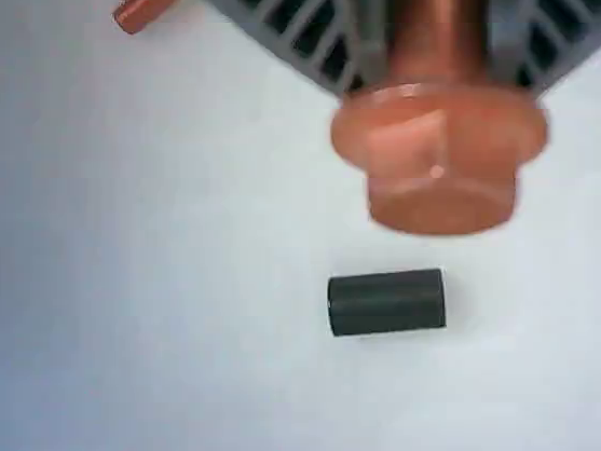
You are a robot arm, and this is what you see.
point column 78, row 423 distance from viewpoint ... 12.2 inches
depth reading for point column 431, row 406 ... 12.0 inches
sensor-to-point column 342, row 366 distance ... 12.2 inches
